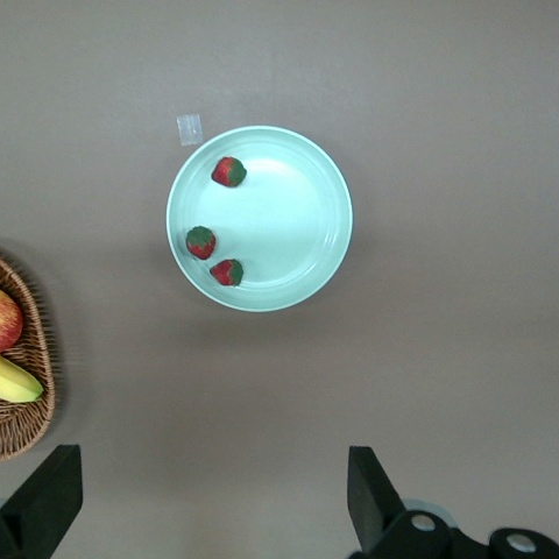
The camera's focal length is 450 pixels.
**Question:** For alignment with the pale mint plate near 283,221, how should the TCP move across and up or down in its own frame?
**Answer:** right: 5 cm; up: 10 cm

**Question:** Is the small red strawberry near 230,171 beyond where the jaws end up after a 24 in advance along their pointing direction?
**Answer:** no

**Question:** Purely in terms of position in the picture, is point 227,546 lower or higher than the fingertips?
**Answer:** lower

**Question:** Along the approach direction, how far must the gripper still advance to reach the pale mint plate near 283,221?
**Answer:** approx. 35 cm

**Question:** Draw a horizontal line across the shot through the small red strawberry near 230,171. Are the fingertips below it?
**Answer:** yes

